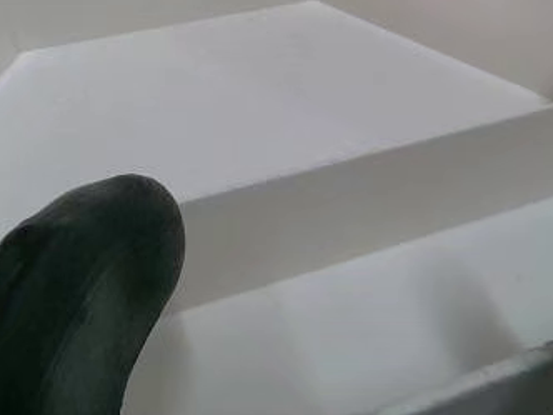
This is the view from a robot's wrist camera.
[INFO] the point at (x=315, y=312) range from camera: 14.2 cm
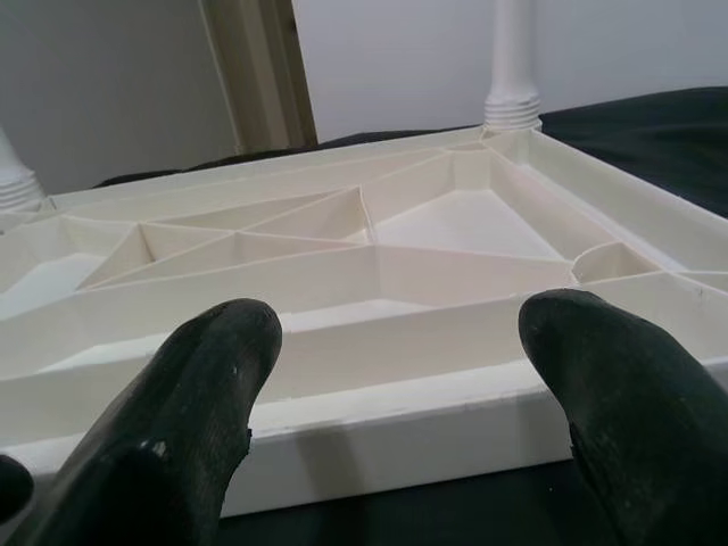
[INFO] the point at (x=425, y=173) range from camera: 35.5 cm
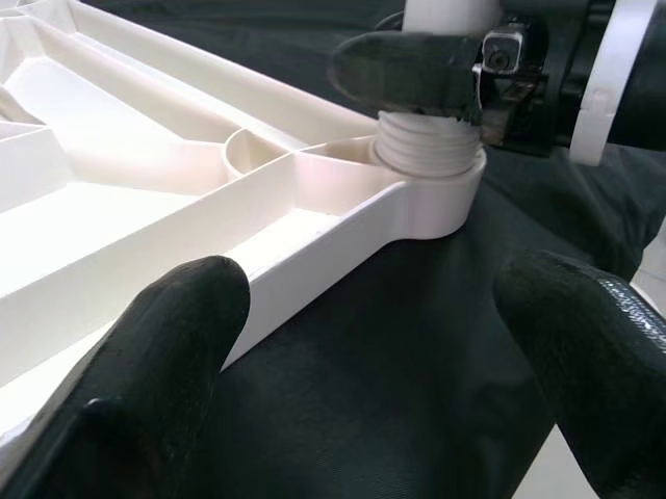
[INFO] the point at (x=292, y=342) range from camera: 15.2 cm
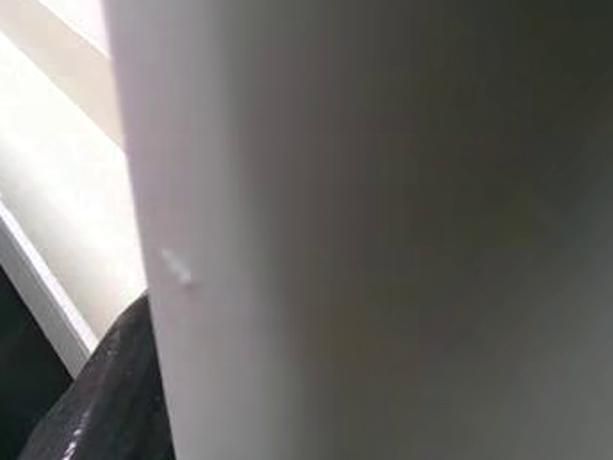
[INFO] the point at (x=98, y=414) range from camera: 6.2 cm
